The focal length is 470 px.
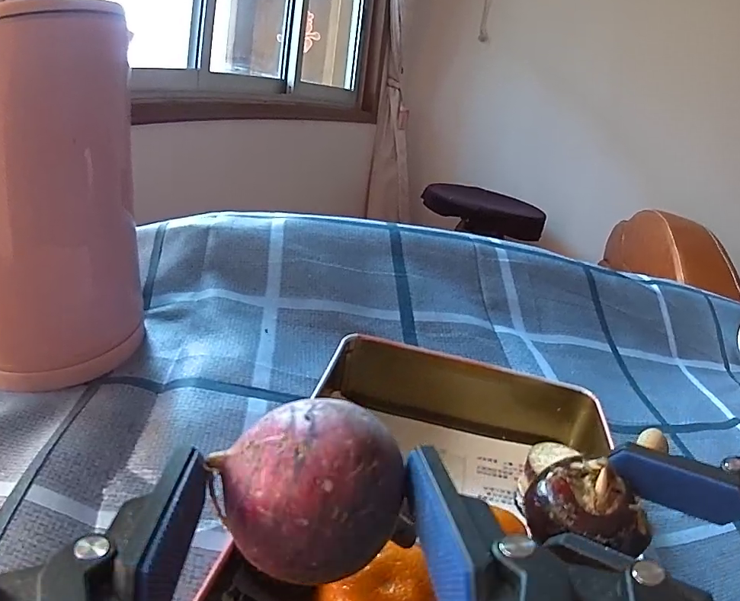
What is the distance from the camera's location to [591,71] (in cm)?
207.5

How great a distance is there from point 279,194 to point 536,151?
1.455m

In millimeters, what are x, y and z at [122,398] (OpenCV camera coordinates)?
(-139, 54, 232)

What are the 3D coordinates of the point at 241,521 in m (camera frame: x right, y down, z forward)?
(-0.030, 0.053, 0.099)

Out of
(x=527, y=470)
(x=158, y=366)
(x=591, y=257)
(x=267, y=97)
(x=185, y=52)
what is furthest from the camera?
(x=591, y=257)

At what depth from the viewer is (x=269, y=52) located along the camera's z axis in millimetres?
1593

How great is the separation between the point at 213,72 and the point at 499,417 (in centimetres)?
141.9

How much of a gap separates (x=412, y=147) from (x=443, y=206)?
671 mm

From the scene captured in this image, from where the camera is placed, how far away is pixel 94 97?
0.210m

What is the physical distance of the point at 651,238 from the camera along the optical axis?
145.8 centimetres

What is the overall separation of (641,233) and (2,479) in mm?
1912

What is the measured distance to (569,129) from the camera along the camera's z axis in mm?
2231

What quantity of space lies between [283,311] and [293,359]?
0.054 meters

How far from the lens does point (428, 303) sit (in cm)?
37.2

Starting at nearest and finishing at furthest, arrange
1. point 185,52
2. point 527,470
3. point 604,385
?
point 527,470, point 604,385, point 185,52

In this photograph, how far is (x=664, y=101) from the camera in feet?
6.418

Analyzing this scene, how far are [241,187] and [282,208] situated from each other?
297mm

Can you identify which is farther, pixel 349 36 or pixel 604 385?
pixel 349 36

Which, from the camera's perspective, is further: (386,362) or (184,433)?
(386,362)

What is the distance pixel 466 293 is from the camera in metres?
0.396

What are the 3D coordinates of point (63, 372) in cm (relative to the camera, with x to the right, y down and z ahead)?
(-17.9, 4.0, 22.9)

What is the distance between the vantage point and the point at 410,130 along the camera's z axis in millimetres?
2552
